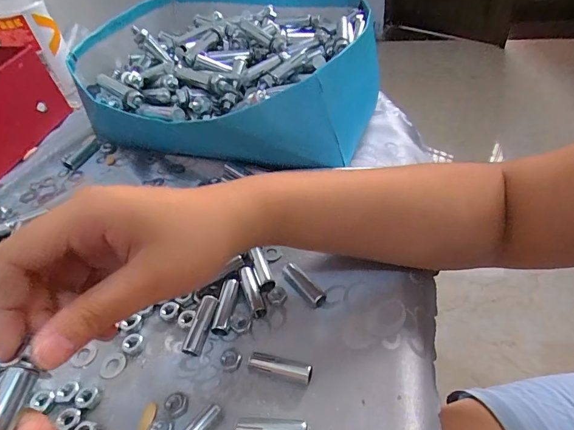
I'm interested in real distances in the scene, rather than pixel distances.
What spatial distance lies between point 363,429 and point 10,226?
1.030 feet

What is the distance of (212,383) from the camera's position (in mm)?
234

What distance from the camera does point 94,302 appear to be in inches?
6.75

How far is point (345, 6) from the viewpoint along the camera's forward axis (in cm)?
44.0

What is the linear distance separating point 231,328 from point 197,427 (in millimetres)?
65

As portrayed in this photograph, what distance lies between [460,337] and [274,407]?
942 millimetres

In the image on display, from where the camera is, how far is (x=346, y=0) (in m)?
0.434

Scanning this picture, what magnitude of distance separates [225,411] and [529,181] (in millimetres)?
258

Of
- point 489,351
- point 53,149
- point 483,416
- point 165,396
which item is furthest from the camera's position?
point 489,351

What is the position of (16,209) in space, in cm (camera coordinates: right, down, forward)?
(-24.8, -0.4, 37.4)

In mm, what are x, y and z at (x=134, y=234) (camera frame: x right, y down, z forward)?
(-69, 9, 180)

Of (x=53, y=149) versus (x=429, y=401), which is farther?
(x=53, y=149)

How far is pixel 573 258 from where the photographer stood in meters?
0.252

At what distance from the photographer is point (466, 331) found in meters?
1.001

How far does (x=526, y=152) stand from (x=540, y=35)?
93.5 centimetres

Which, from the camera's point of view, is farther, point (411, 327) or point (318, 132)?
point (318, 132)

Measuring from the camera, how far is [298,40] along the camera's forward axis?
1.236 feet

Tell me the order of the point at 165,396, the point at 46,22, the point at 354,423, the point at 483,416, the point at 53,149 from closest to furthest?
the point at 354,423 → the point at 165,396 → the point at 483,416 → the point at 53,149 → the point at 46,22

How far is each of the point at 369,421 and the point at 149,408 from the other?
12.9cm

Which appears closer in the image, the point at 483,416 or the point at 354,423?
the point at 354,423

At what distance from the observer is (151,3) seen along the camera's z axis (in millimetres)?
447

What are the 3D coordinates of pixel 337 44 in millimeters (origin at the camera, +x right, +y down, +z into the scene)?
(47, -155, 355)

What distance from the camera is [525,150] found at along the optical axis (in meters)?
1.696
